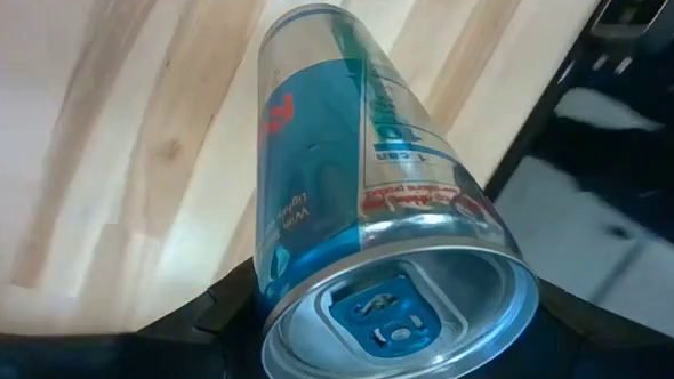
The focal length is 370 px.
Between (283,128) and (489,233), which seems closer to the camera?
(489,233)

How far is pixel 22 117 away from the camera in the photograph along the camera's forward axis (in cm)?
22.9

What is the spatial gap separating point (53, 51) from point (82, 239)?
0.127 m

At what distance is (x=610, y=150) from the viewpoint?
0.346 metres

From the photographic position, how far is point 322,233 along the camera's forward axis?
0.209ft

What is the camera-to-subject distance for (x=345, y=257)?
0.198 feet

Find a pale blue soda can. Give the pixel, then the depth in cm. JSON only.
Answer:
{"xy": [350, 182], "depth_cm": 6.8}

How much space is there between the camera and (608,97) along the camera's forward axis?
0.320m

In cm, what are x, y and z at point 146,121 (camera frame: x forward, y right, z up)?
(24.7, -12.7, 4.5)

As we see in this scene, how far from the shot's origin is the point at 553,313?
0.212ft

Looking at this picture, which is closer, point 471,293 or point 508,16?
point 471,293

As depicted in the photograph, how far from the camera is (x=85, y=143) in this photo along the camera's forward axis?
9.56 inches

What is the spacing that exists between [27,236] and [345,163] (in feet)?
0.941

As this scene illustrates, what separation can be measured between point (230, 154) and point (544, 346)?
9.42 inches

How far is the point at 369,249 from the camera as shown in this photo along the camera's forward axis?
60 mm

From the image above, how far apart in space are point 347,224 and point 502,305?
0.041 metres

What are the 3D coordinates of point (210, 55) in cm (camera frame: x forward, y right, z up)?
(24.1, -8.2, 8.7)
